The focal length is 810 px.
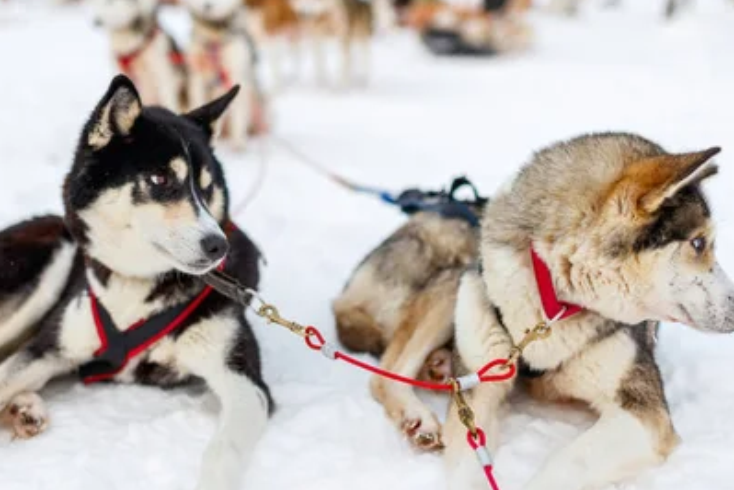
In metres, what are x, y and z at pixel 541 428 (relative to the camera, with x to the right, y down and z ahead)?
(0.49, 0.52, 2.28)

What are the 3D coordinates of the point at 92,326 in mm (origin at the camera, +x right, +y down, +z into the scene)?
(-801, 240, 2361)

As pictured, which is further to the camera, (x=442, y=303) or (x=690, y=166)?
(x=442, y=303)

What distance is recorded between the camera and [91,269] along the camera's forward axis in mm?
2368

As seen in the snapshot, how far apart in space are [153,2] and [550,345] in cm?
491

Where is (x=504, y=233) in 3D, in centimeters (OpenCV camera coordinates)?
(38, -3, 226)

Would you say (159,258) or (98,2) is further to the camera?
(98,2)

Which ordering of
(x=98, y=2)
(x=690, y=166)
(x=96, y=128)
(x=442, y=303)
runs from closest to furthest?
(x=690, y=166) → (x=96, y=128) → (x=442, y=303) → (x=98, y=2)

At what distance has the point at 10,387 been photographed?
2259mm

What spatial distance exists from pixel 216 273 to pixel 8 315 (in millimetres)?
720

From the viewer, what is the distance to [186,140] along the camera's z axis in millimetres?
2276

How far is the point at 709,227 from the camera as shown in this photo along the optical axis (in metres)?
1.98

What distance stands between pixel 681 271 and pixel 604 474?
520mm

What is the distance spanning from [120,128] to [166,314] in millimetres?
540

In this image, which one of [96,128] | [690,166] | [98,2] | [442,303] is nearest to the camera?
[690,166]

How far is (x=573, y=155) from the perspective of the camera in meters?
2.23

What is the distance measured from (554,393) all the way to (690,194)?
0.68 metres

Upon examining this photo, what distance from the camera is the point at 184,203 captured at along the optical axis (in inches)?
85.5

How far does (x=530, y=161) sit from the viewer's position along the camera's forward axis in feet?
7.74

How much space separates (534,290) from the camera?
7.07 feet

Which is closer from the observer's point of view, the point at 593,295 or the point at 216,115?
the point at 593,295

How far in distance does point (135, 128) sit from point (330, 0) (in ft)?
27.7

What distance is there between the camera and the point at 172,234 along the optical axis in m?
2.12
